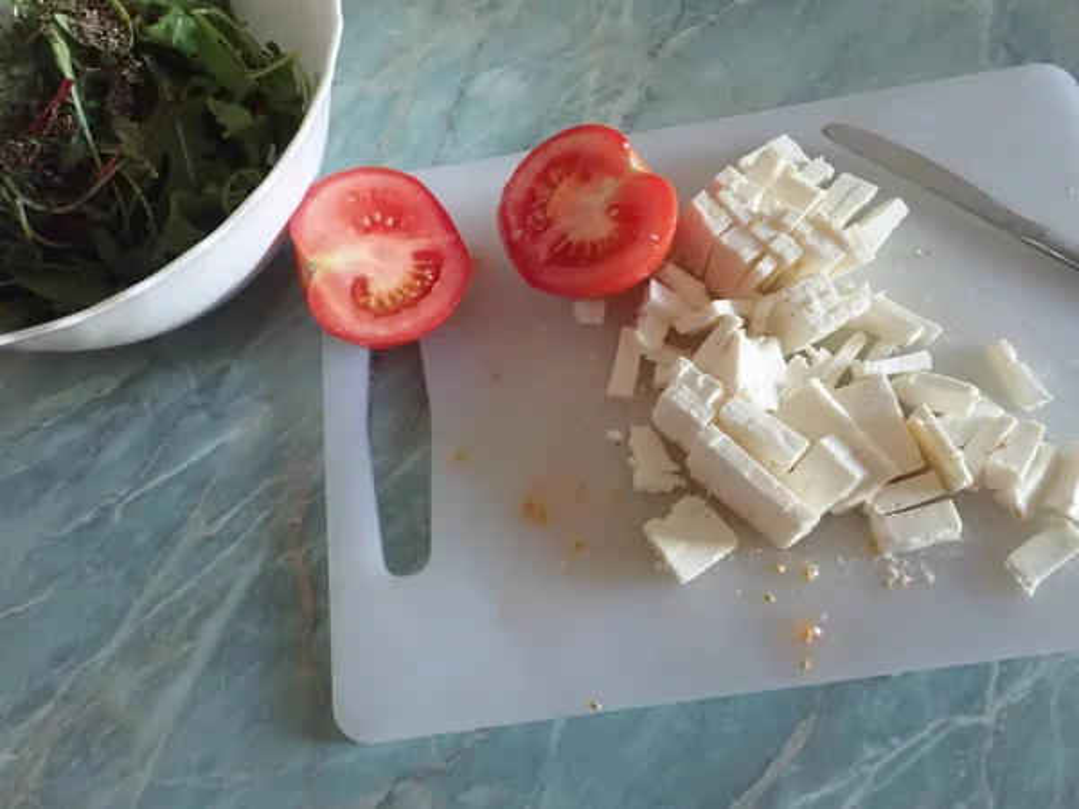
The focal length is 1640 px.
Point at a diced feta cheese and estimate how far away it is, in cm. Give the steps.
Pixel: (749, 489)
Opposite edges: (695, 443), (802, 536)
Size in the image = √((802 − 695)² + (536 − 443)²) = 142 px
Real size ≈ 4.8 cm
Distance = focal length × real size / size in the image = 1640 × 4.8 / 142 = 55.4 cm
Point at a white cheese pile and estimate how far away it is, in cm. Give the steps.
Pixel: (813, 394)
Opposite edges: (666, 265), (1058, 567)
Size in the image = √((1058 − 666)² + (567 − 265)²) = 495 px
Real size ≈ 17.0 cm
Distance = focal length × real size / size in the image = 1640 × 17.0 / 495 = 56.3 cm
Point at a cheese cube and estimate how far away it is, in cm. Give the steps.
Pixel: (838, 425)
Opposite edges: (792, 392), (891, 479)
Size in the image = √((891 − 792)² + (479 − 392)²) = 132 px
Real size ≈ 4.5 cm
Distance = focal length × real size / size in the image = 1640 × 4.5 / 132 = 55.9 cm
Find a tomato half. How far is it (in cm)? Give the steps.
Pixel: (378, 257)
Opposite edges: (321, 180), (430, 329)
Size in the image = √((430 − 321)² + (329 − 180)²) = 185 px
Real size ≈ 6.7 cm
Distance = focal length × real size / size in the image = 1640 × 6.7 / 185 = 59.4 cm
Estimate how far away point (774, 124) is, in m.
0.633
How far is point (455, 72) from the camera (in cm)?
68.0
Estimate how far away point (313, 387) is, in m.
0.619
